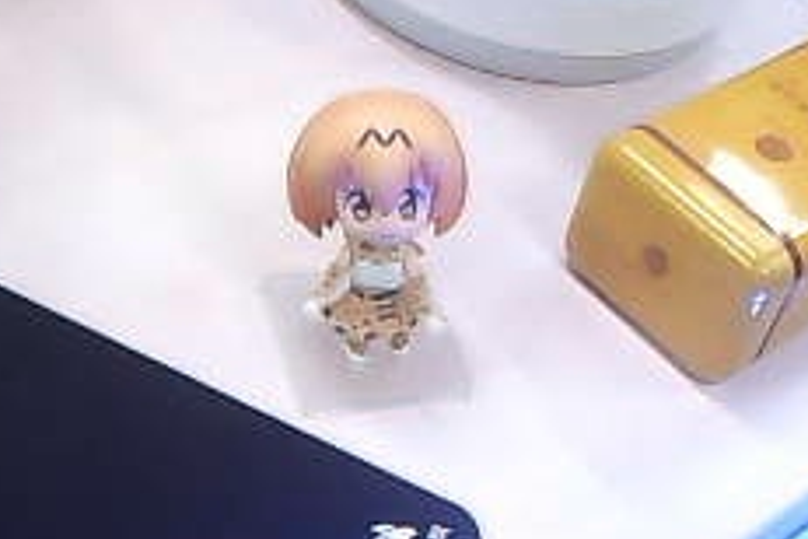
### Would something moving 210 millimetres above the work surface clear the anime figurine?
Yep.

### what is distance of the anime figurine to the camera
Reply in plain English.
I'd estimate 471 millimetres.

